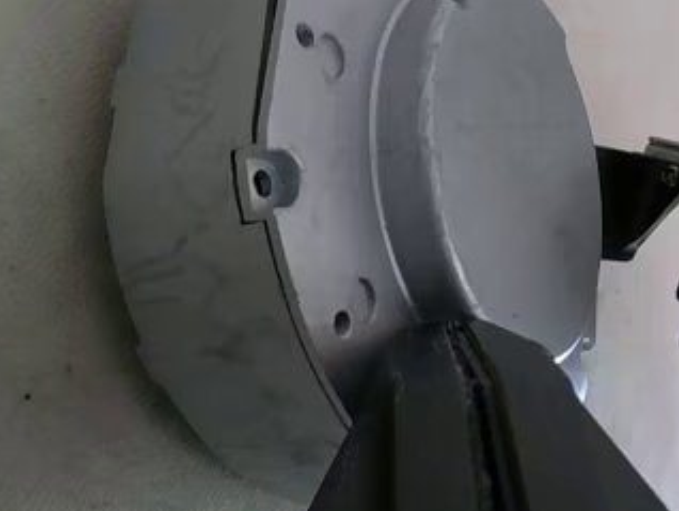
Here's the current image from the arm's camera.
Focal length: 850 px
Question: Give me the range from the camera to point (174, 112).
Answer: Approximately 0.096 m.

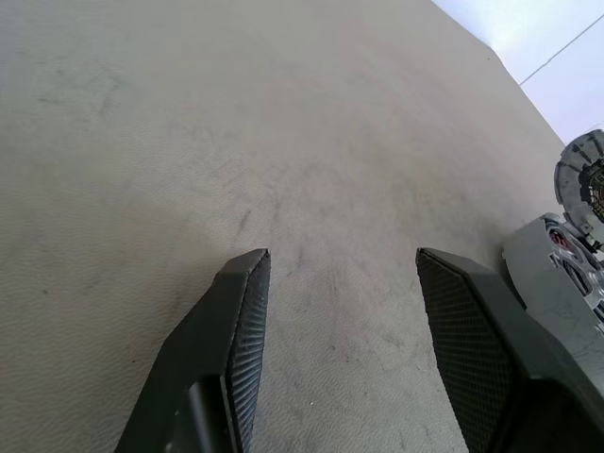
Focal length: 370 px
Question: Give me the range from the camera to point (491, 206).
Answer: Approximately 0.213 m.

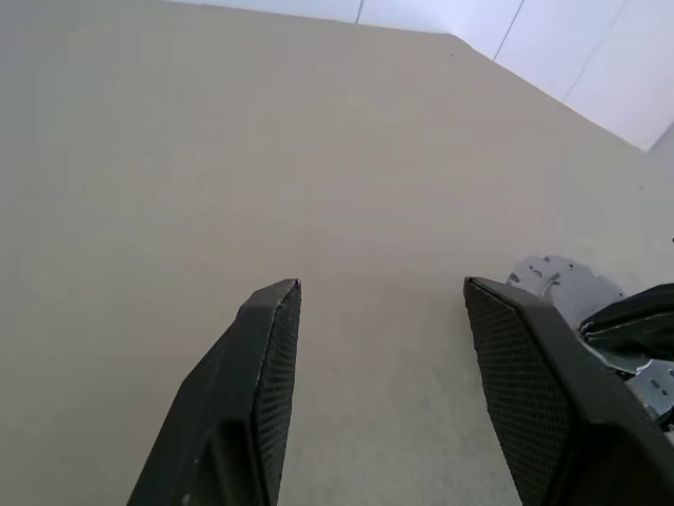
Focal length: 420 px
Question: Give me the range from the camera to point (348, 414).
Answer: Approximately 0.183 m.

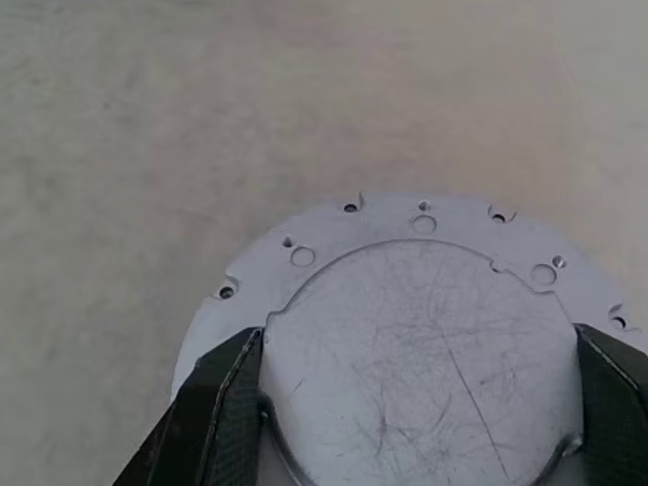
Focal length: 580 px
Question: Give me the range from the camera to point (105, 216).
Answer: Approximately 0.163 m.

